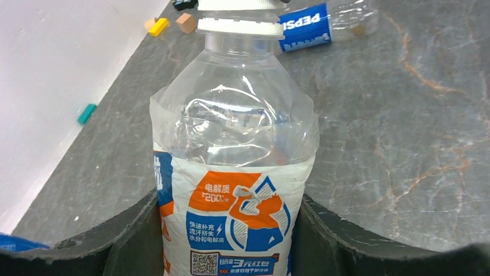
[request] fingertips to the bottle @ (235,123) under 4.2 cm?
a. No
b. Yes
[reply] a
